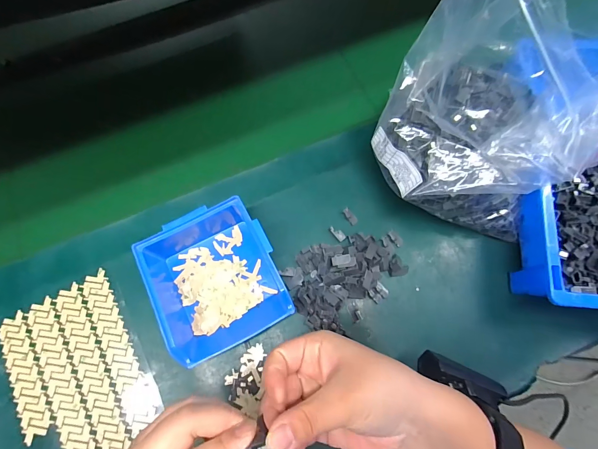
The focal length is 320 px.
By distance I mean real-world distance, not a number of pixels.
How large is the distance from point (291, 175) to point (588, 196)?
347mm

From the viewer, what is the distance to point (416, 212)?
39.8cm

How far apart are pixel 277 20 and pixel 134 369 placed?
591 millimetres

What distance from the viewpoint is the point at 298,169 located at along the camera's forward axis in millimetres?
415

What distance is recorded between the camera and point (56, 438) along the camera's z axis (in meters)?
0.336

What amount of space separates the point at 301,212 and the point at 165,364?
0.763 feet

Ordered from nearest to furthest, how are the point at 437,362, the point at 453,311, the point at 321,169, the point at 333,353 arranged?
the point at 333,353 → the point at 437,362 → the point at 453,311 → the point at 321,169

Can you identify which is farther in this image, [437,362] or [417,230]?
[417,230]

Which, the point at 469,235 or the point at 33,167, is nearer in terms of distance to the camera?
the point at 469,235

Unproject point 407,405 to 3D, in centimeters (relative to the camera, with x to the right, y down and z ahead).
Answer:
(7.0, 11.6, 20.7)

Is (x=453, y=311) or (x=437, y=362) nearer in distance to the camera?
(x=437, y=362)

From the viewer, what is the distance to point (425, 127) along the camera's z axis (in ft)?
1.103

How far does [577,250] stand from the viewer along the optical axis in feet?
1.123

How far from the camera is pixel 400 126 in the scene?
12.18 inches

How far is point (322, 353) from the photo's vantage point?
229mm

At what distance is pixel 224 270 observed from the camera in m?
0.379

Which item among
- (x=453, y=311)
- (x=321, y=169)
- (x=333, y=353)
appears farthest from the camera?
(x=321, y=169)

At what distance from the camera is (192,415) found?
18.7 cm

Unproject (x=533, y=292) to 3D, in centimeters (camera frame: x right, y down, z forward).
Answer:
(26.0, 7.5, 35.6)

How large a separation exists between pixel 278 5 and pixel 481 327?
0.591 m

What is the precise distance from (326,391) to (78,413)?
30.5 cm

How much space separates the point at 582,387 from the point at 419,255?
1110mm

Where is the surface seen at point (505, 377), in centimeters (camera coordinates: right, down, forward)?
(21.3, 15.7, 33.2)
